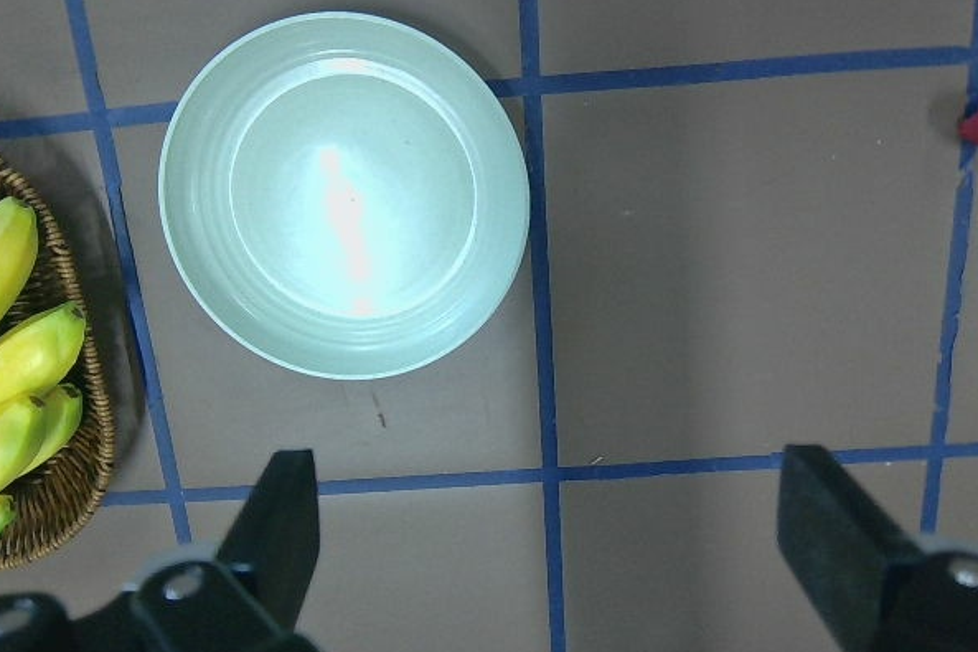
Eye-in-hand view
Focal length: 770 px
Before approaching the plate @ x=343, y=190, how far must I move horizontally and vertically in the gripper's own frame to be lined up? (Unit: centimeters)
Move 9.9 cm to the left and 3.1 cm up.
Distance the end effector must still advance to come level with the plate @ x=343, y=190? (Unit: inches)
Roughly 10.8 in.
